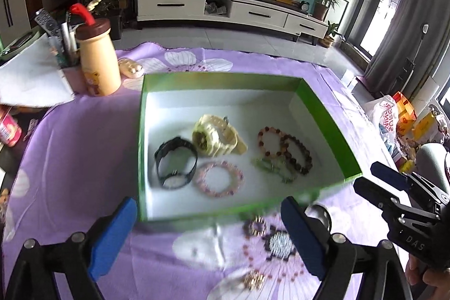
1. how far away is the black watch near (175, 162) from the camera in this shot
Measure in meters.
0.260 meters
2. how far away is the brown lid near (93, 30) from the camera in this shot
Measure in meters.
0.225 meters
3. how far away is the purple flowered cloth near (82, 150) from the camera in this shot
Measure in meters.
0.250 meters
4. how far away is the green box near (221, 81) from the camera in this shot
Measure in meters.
0.293 meters
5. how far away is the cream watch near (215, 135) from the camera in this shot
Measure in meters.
0.247 meters
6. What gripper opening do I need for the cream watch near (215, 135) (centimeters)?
6.6 centimeters
